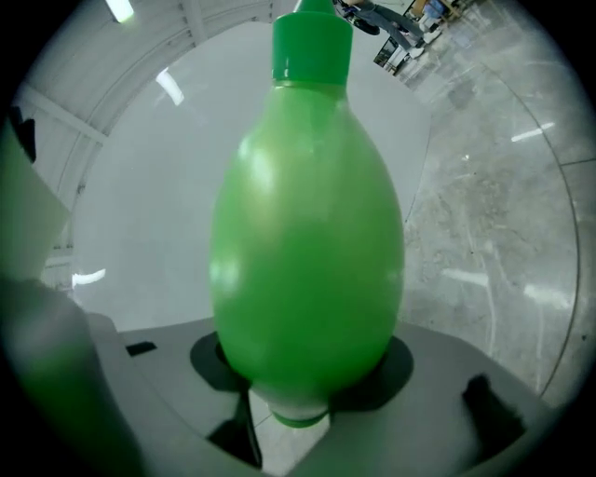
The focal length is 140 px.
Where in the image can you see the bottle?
[308, 241]

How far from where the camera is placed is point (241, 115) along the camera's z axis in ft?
1.443
